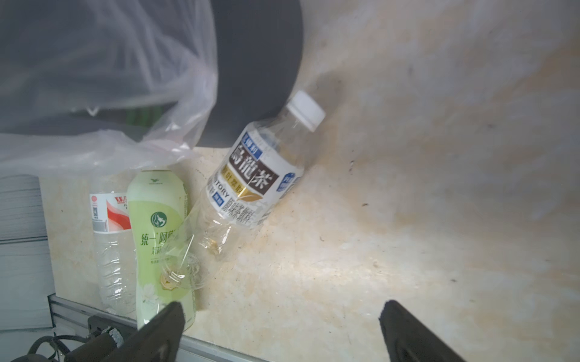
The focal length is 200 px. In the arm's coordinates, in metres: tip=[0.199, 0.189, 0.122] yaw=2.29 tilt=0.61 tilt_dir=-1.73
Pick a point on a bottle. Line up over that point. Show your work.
Bottle: pixel (254, 182)
Where the gripper would land: (334, 241)
Gap right in the image ≈ -0.050 m
Gap up in the image ≈ 0.054 m
Image right, in the arm's axes = (cos(yaw), sin(yaw)) = (cos(2.29), sin(2.29)) = (-0.659, 0.752)
Image up, in the arm's axes = (-sin(yaw), cos(yaw)) = (-0.752, -0.659)
Move = gap right × image right + gap up × image up = -0.050 × (-0.659, 0.752) + 0.054 × (-0.752, -0.659) = (-0.008, -0.073) m
New position = tip + move = (0.199, 0.189) + (-0.008, -0.073) = (0.191, 0.116) m
Distance to move = √((-0.008)² + (-0.073)²) = 0.073 m
Already lined up (within 0.02 m)? 0.073 ≥ 0.02, so no
